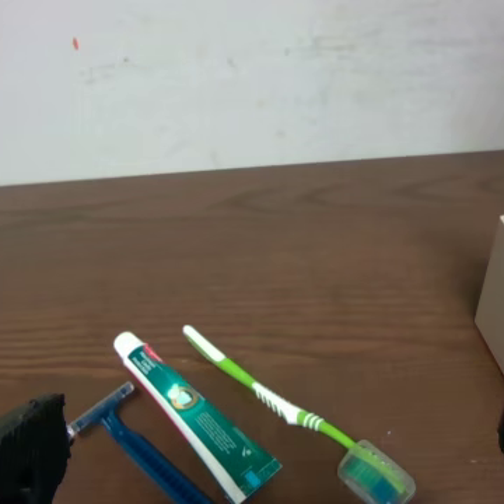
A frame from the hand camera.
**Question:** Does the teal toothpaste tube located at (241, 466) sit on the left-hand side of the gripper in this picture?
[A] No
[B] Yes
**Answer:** B

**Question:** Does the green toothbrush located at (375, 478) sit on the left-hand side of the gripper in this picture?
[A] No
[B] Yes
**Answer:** A

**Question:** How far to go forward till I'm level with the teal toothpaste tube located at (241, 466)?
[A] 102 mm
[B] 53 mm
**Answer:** A

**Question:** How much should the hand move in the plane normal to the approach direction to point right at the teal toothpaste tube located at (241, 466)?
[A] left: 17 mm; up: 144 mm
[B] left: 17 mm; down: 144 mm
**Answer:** B

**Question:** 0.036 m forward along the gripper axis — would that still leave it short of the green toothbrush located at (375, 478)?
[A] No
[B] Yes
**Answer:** B

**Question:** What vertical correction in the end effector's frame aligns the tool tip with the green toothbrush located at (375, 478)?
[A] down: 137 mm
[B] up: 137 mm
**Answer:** A

